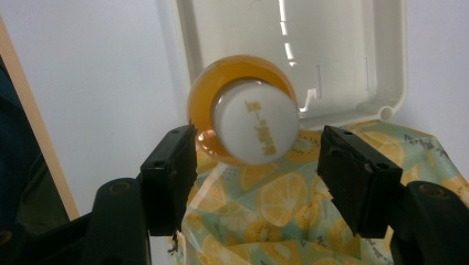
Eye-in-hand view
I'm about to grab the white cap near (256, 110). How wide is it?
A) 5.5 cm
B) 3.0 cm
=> B
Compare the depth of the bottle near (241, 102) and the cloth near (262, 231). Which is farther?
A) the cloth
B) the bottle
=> A
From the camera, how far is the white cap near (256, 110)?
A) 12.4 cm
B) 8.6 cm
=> B
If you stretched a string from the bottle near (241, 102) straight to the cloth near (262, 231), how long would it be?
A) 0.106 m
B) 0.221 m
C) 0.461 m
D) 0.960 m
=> B
